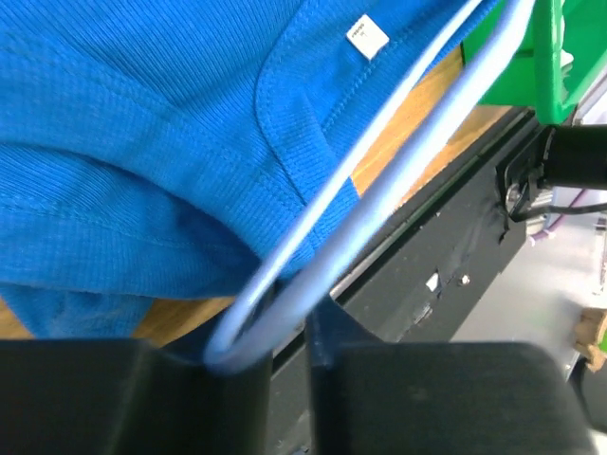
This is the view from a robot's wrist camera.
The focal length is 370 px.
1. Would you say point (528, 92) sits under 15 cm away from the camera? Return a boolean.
false
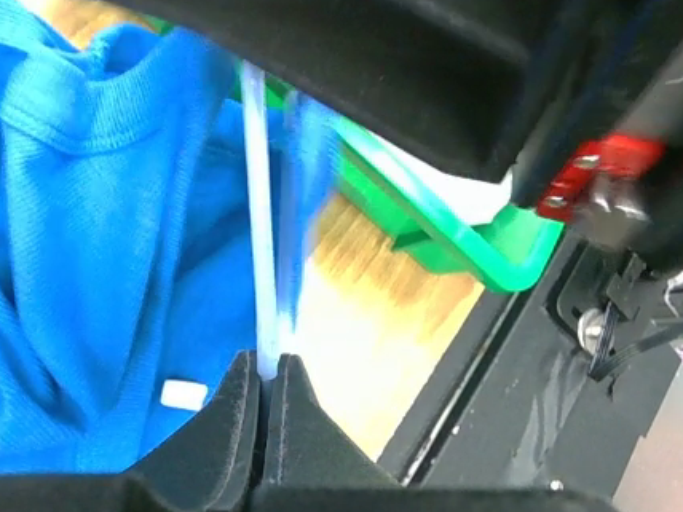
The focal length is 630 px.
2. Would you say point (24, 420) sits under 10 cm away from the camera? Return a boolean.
false
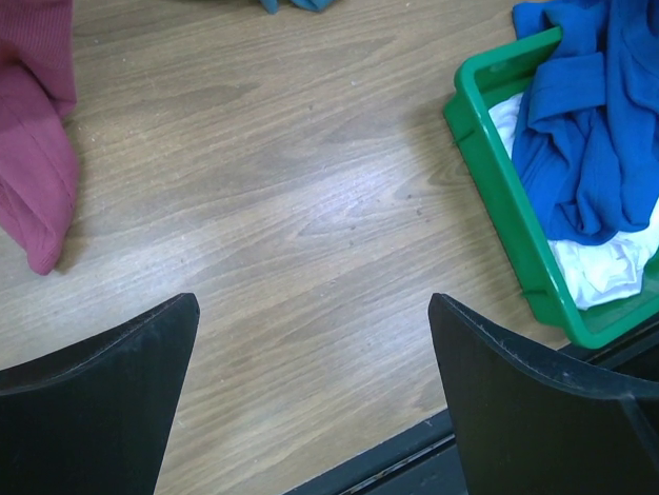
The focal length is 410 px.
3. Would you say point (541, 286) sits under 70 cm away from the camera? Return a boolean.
true
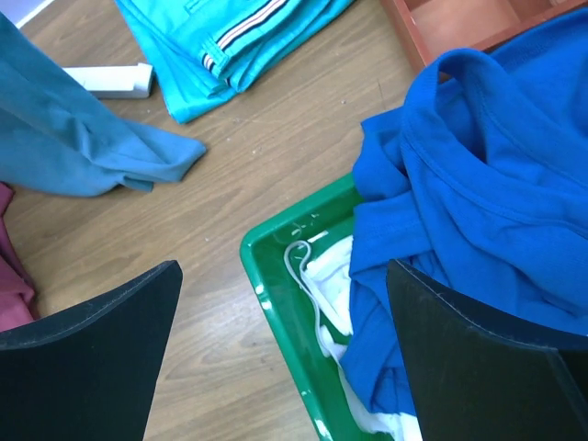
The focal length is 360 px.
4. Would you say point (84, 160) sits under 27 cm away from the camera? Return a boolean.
false
